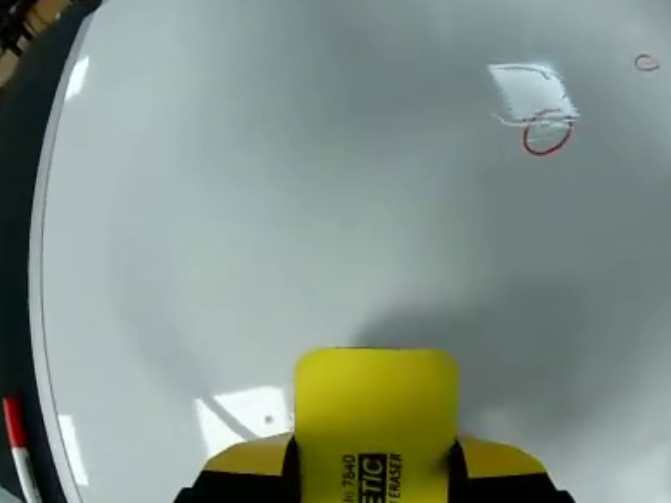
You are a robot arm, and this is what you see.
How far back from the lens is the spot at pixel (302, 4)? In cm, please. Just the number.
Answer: 22.3
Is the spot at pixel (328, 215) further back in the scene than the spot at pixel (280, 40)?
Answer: nope
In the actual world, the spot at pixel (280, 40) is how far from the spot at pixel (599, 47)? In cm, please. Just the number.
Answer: 23.3
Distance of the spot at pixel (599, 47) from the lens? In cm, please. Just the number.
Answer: 19.1
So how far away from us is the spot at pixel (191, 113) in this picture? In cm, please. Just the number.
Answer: 20.6
